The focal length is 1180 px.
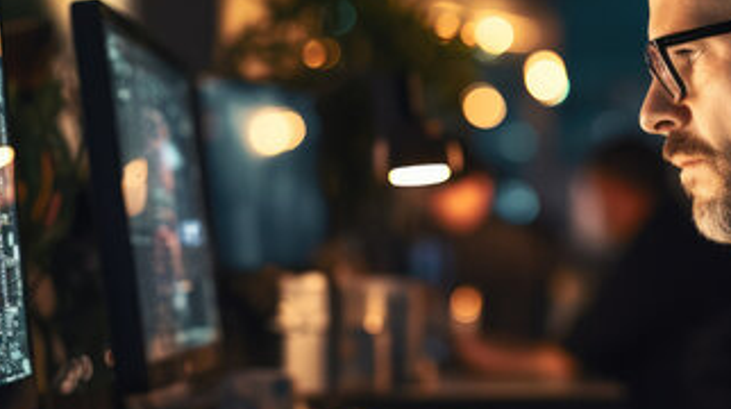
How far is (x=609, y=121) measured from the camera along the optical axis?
9.41m

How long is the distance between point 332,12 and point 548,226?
9.78 feet

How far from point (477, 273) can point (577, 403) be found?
1957mm

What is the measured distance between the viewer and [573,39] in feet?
30.5

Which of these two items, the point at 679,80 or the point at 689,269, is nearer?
the point at 679,80

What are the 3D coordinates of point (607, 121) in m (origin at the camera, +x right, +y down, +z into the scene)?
(1.94, -0.67, 9.42)

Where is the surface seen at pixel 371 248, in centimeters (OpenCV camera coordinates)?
(2, 14, 380)

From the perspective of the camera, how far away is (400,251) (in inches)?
163

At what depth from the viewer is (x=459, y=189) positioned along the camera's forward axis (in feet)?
15.8

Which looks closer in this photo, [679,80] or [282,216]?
[679,80]

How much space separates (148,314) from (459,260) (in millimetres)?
3636

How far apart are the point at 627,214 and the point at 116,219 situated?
2.89 m

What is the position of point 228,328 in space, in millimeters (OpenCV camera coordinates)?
(-296, 268, 2588)

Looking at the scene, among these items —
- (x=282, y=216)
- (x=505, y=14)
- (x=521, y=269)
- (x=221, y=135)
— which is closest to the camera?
(x=221, y=135)

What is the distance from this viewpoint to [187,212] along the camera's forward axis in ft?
5.77

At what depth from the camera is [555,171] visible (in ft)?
29.9

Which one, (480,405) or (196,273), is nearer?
(196,273)

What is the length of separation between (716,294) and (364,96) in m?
1.30

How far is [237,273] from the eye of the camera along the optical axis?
8.74ft

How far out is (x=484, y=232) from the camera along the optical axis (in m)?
5.00

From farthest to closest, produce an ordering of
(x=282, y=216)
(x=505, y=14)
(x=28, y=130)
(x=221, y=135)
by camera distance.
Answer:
(x=505, y=14)
(x=282, y=216)
(x=221, y=135)
(x=28, y=130)

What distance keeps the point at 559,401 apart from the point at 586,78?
684 cm

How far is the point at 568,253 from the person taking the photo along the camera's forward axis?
970 cm
